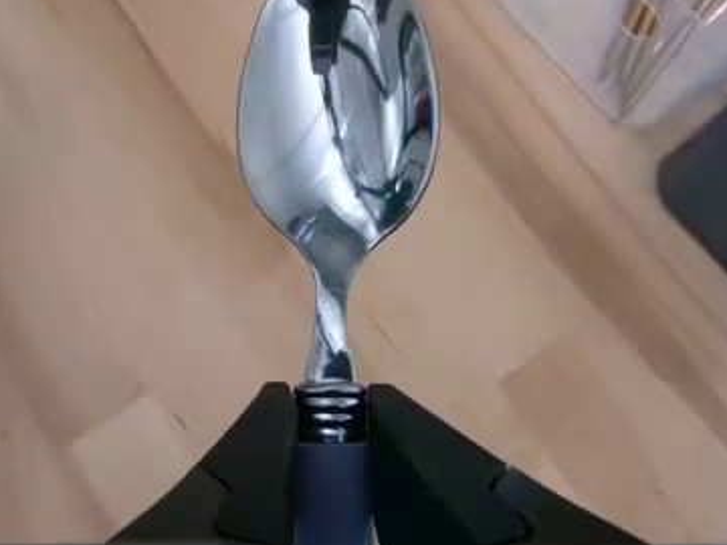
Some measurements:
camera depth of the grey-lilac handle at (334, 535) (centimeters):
10
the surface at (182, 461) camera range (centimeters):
28
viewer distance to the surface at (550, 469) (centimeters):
31
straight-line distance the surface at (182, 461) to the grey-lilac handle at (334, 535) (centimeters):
20
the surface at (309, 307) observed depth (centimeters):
31
